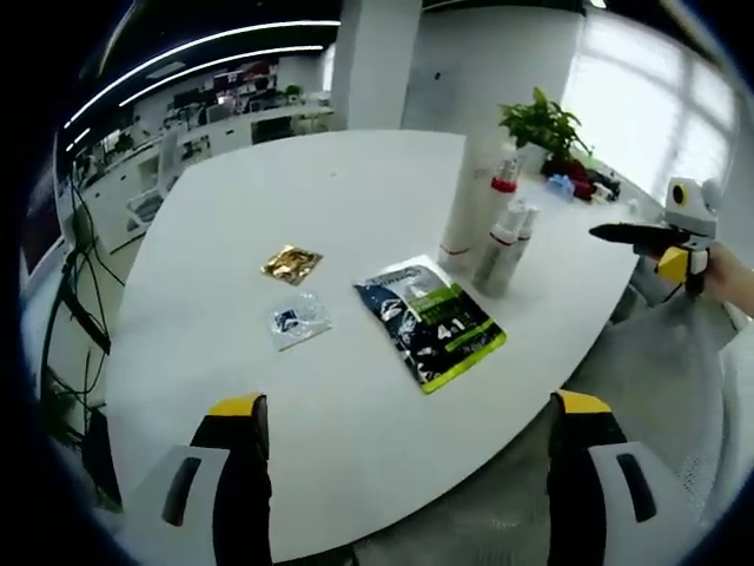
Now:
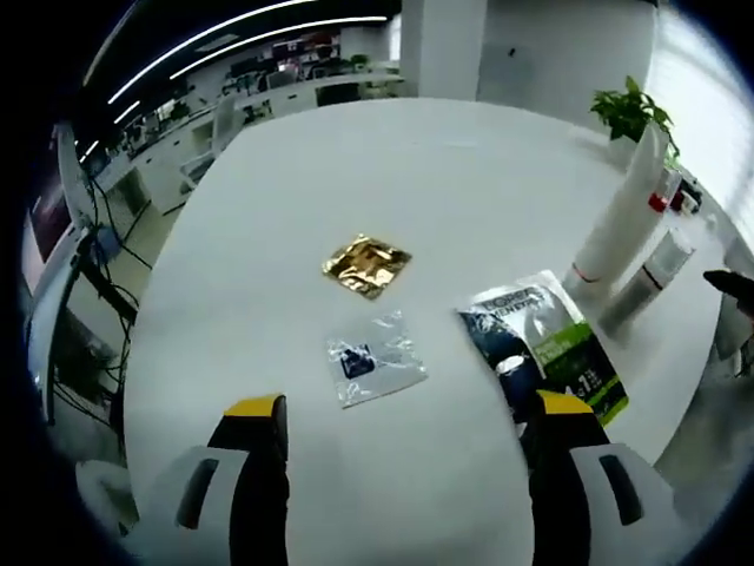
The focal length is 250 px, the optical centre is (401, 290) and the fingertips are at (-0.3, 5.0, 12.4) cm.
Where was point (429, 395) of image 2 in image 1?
[335, 336]
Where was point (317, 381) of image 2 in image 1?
[260, 341]
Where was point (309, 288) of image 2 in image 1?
[252, 283]
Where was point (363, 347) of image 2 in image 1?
[290, 311]
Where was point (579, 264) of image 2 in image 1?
[443, 244]
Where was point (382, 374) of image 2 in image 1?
[303, 327]
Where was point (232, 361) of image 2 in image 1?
[199, 341]
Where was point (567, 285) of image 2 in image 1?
[440, 262]
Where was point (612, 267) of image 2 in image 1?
[472, 241]
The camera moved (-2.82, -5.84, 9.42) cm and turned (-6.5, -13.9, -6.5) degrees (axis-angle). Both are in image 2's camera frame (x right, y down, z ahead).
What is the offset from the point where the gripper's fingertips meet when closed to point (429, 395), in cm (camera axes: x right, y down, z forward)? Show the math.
Same point in image 1: (335, 336)
Lens distortion: small
Without the rotation = (335, 336) rotated by (6.5, 13.9, 6.5) degrees = (395, 302)
Shift in y = 302 − 395 = -93 px
Pixels from centre = 302 − 290 = 12 px
Depth = (focal length × move down − pixels from centre × move ahead) ÷ shift = (250 × (-5.84) − 12 × 9.42) ÷ (-93) = (-1460 − 113.04) ÷ (-93) = -1573.04 ÷ (-93) = 16.9 cm
Right of the camera ≈ 2.0 cm
Down from the camera ≈ 7.6 cm
Offset = (right, down, depth) − fingertips = (2.0, 7.6, 16.9) − (-0.3, 5.0, 12.4) = (2.3, 2.6, 4.5) cm
Is that point where the fingertips would close? no
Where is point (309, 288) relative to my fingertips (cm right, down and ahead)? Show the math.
Same point in image 1: (252, 283)
Lens distortion: too large to triangulate
Estimated depth ≈ 21.4 cm
Right of the camera ≈ -8.3 cm
Down from the camera ≈ -0.2 cm
Offset = (right, down, depth) − fingertips = (-8.3, -0.2, 21.4) − (-0.3, 5.0, 12.4) = (-8.0, -5.2, 9.0) cm
Is that point where the fingertips would close? no
